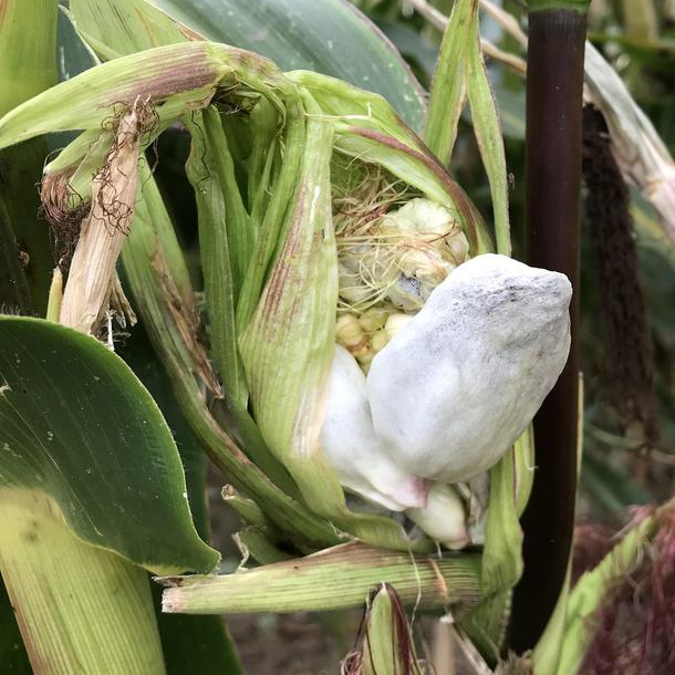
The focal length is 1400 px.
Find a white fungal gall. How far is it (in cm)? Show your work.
Pixel: (469, 367)
Edge pixels: (398, 465), (542, 270)
Size in the image = sqrt((542 - 398)^2 + (465 - 270)^2) = 242 px
Physical size: about 8.2 cm
Depth = focal length * physical size / size in the image = 1400 * 8.2 / 242 = 47.4 cm
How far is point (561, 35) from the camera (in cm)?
54.0
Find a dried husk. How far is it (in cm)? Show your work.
Pixel: (106, 225)
Edge pixels: (78, 329), (139, 99)
Size in the image = sqrt((139 - 78)^2 + (329 - 99)^2) = 238 px
Physical size: about 8.0 cm
Depth = focal length * physical size / size in the image = 1400 * 8.0 / 238 = 47.1 cm
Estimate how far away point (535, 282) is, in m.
0.46
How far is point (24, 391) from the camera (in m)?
0.48
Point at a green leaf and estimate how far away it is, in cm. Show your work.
Pixel: (489, 138)
Edge pixels: (474, 19), (507, 253)
Size in the image = sqrt((507 - 474)^2 + (253 - 19)^2) = 236 px
Physical size: about 8.9 cm
Depth = focal length * physical size / size in the image = 1400 * 8.9 / 236 = 52.8 cm
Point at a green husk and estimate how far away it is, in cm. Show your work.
Pixel: (329, 582)
Edge pixels: (163, 593), (477, 573)
Size in the image = sqrt((477 - 163)^2 + (593 - 573)^2) = 315 px
Physical size: about 11.4 cm
Depth = focal length * physical size / size in the image = 1400 * 11.4 / 315 = 50.7 cm
